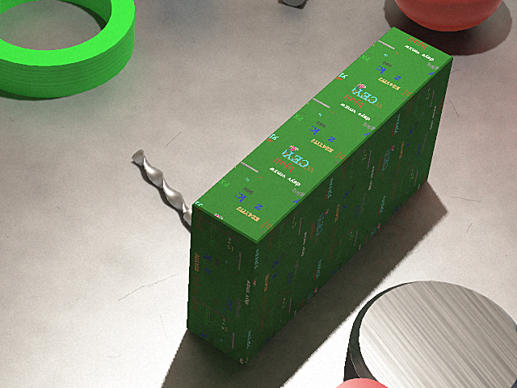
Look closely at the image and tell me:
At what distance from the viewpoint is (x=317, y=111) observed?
703 millimetres

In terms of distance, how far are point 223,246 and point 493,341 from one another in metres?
0.137

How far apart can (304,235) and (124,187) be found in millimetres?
138

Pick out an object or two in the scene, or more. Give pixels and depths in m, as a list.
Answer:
- box [313, 194]: 0.670 m

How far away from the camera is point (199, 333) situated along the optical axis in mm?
715

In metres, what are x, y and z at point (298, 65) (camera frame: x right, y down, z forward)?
(0.024, -0.077, 0.864)

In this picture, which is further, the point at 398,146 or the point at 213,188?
the point at 398,146

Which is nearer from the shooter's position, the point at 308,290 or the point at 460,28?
the point at 308,290

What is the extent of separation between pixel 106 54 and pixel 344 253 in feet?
0.622

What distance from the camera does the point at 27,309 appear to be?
2.370 feet

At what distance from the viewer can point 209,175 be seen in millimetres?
796

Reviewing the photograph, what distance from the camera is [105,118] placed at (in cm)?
82.1

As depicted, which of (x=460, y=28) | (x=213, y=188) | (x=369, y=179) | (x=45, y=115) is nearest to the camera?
(x=213, y=188)

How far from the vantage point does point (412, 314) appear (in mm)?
691

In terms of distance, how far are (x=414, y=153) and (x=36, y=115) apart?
0.216 m

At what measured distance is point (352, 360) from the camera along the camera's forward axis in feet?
2.211

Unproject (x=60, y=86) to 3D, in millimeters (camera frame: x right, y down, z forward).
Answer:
(-113, -61, 826)

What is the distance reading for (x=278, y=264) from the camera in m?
0.676
